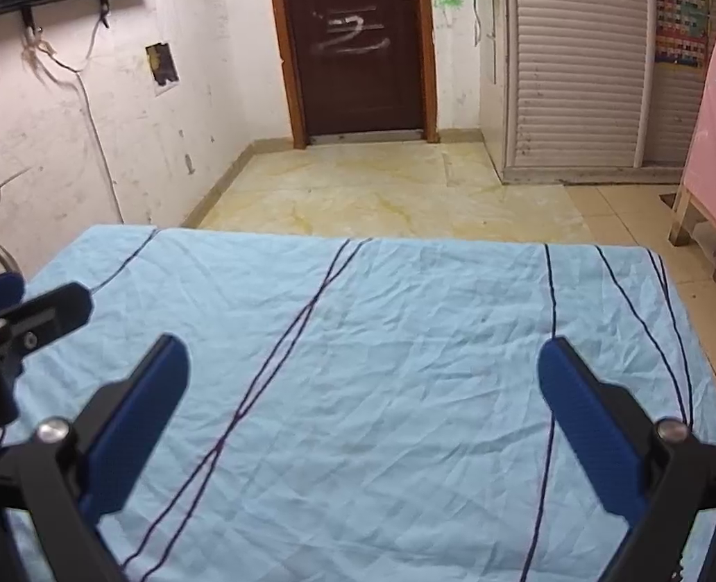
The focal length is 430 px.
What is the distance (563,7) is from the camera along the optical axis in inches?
53.74

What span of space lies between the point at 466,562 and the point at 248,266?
271 millimetres

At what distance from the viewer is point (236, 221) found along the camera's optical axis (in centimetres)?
194.5

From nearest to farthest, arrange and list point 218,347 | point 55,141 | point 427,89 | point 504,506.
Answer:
point 504,506, point 218,347, point 55,141, point 427,89

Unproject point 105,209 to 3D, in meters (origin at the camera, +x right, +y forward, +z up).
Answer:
(-0.880, 1.283, 0.255)

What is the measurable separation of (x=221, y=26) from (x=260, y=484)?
2509mm

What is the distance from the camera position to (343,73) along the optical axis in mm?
2293

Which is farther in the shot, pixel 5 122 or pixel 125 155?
pixel 125 155

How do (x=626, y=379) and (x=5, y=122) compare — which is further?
(x=5, y=122)

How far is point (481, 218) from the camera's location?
174.7cm

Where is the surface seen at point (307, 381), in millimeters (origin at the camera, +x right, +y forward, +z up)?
(-30, 250, -54)

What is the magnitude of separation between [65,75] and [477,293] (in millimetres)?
1383

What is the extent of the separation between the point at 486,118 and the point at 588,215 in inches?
33.95

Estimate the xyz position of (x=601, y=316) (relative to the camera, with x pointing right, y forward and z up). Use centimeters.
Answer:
(16.2, 25.4, -2.2)

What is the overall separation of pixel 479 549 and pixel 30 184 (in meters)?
1.301

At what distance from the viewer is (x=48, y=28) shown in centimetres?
84.8

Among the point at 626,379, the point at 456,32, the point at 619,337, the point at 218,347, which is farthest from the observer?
the point at 456,32

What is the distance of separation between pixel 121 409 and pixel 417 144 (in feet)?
8.368

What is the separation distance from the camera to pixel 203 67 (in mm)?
1876

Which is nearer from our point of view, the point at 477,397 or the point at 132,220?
the point at 477,397

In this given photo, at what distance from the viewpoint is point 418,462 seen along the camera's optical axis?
20.2 cm

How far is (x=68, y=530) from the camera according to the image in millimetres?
48

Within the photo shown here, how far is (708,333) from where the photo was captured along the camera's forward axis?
1.060 m
